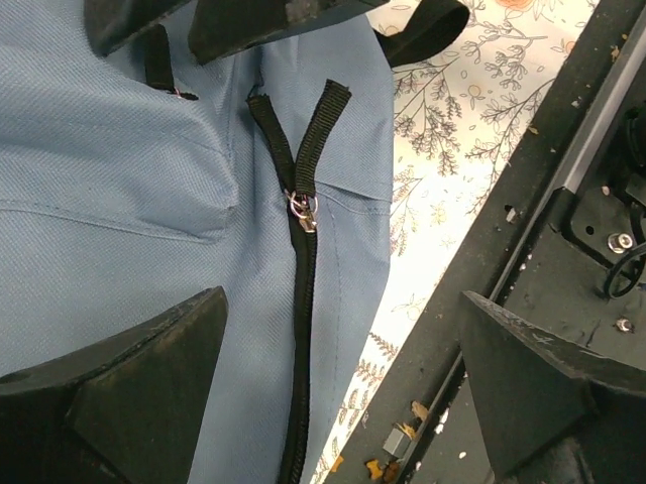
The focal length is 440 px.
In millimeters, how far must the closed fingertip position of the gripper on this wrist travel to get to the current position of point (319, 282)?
50

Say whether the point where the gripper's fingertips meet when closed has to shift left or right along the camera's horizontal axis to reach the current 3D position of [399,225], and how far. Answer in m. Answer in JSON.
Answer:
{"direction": "right", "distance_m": 0.043}

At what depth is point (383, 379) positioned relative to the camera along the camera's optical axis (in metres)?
0.252

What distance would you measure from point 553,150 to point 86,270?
0.311 metres

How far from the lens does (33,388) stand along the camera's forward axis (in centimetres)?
6.8

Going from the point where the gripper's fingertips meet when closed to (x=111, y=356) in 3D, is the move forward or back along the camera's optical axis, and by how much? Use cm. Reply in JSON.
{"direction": "back", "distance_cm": 5.9}

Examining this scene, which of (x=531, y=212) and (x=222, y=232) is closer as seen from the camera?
(x=222, y=232)

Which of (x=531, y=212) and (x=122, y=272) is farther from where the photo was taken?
(x=531, y=212)

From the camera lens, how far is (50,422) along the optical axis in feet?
0.213

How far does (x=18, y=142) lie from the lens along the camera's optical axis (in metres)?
0.156

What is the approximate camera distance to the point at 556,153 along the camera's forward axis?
316mm

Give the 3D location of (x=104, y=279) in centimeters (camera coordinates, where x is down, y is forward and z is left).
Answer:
(1.4, 16.6, 8.2)

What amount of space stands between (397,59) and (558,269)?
174mm

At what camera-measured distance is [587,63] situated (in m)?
0.335

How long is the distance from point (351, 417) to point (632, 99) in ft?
0.978

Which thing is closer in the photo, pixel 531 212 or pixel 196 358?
pixel 196 358

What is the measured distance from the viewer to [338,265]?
0.206 m

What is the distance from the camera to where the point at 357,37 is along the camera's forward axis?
228mm

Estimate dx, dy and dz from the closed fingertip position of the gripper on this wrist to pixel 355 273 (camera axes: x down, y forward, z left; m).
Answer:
(-0.005, 0.061, -0.012)

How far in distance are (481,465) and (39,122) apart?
0.886ft

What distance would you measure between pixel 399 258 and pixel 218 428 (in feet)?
0.460

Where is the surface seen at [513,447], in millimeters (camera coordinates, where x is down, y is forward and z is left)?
(47, 96, -43)

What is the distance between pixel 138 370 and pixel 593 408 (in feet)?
0.277

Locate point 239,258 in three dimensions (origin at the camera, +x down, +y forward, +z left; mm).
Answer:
(7, 190, 36)

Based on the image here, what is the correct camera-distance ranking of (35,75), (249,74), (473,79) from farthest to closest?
(473,79) > (249,74) > (35,75)

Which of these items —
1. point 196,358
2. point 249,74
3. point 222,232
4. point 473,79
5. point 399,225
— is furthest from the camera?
point 473,79

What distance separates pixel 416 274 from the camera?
0.860 feet
